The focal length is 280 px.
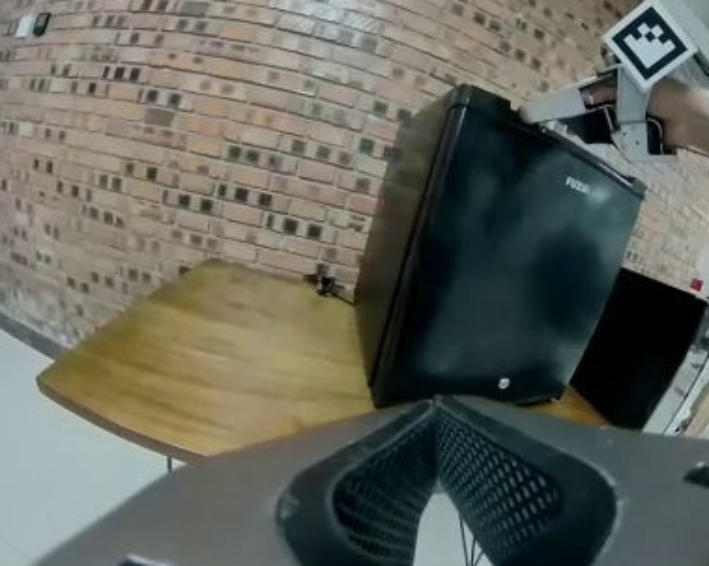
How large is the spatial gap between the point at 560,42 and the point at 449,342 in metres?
1.17

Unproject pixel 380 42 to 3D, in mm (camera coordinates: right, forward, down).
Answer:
(40, 692, -736)

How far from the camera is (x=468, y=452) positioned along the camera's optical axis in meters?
0.08

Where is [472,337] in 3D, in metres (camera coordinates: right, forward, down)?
(0.169, 0.389, 0.083)

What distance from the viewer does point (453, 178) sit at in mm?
308

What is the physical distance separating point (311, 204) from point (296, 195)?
55 millimetres

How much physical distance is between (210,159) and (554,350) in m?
1.04

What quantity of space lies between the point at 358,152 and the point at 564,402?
883mm

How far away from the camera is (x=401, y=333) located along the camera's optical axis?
38.6 centimetres

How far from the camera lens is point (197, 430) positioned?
1.132ft

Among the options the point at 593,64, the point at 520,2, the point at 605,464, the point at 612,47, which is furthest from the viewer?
the point at 593,64

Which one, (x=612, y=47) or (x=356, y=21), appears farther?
(x=356, y=21)

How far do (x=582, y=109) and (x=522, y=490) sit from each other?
321mm

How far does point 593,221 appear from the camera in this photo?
332 mm

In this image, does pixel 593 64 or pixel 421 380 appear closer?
pixel 421 380

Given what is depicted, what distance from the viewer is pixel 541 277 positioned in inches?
14.18

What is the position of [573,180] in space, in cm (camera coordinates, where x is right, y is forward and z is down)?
(30.6, 30.5, -14.5)

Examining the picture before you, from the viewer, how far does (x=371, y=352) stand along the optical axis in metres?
0.47

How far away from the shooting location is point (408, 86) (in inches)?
29.26

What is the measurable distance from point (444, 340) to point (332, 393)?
0.682ft

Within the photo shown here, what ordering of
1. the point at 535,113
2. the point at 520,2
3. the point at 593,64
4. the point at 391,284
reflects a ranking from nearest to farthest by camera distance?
the point at 535,113 → the point at 391,284 → the point at 520,2 → the point at 593,64

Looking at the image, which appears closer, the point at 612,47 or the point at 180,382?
the point at 612,47

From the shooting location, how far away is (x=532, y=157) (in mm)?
294
